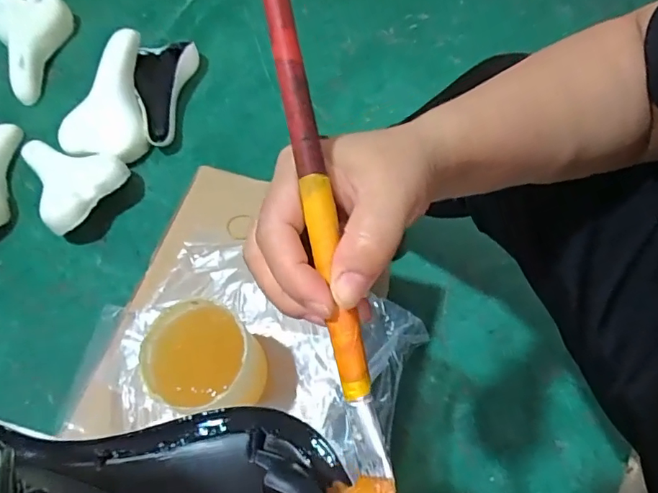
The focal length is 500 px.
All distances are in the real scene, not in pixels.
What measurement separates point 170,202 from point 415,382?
0.517 m

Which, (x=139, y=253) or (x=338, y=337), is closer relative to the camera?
(x=338, y=337)

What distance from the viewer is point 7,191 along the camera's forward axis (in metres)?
0.910

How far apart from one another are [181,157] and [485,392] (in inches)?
26.04

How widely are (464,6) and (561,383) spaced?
0.786 m

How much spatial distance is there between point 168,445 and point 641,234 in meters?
0.356

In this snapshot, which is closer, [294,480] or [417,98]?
[294,480]

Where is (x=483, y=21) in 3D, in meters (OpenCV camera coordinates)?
(0.326, -0.475, 1.061)

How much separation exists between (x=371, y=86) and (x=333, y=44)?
0.457ft

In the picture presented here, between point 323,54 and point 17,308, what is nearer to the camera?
point 17,308

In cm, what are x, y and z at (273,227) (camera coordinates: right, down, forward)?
(-2.5, -0.9, 22.0)

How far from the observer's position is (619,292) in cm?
39.1

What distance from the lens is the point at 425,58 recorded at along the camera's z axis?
1.005 m

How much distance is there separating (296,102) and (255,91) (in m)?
0.836

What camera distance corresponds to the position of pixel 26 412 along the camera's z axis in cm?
74.4

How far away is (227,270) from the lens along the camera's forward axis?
1.785ft

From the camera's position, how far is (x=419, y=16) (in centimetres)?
106.2

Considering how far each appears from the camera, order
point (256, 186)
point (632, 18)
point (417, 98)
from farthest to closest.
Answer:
1. point (417, 98)
2. point (256, 186)
3. point (632, 18)

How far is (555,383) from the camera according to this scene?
0.708 meters

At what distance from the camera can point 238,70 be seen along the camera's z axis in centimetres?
101.7

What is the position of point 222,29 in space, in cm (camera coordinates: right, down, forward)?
(-23.3, -47.0, 108.4)

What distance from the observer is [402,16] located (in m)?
1.062

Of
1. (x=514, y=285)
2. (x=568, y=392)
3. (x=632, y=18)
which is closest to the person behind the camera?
(x=632, y=18)
